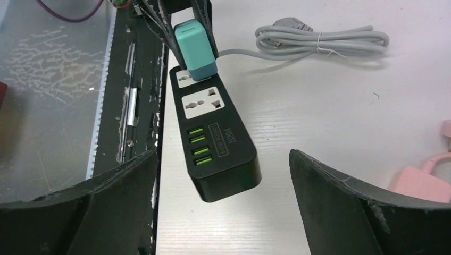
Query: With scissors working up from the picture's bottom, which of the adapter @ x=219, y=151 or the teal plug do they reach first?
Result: the adapter
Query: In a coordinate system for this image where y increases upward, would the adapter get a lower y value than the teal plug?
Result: yes
